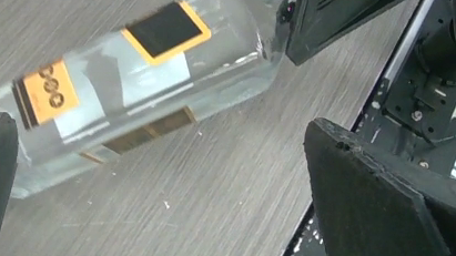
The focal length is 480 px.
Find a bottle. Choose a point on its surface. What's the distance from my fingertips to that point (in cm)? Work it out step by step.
Where the fingertips would meet: at (159, 123), depth ≈ 14.9 cm
Bottle: at (189, 62), depth ≈ 28.5 cm
Ahead = object depth − fingertip depth = 28.5 − 14.9 = 13.6 cm
Right of the fingertips ≈ 1.5 cm
Down from the fingertips ≈ -2.0 cm
Straight-line distance = √(ahead² + right² + down²) = √(13.6² + 1.5² + (-2.0)²) = 13.8 cm
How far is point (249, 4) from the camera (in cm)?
29.1
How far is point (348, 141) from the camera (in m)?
0.12
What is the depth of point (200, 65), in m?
0.28
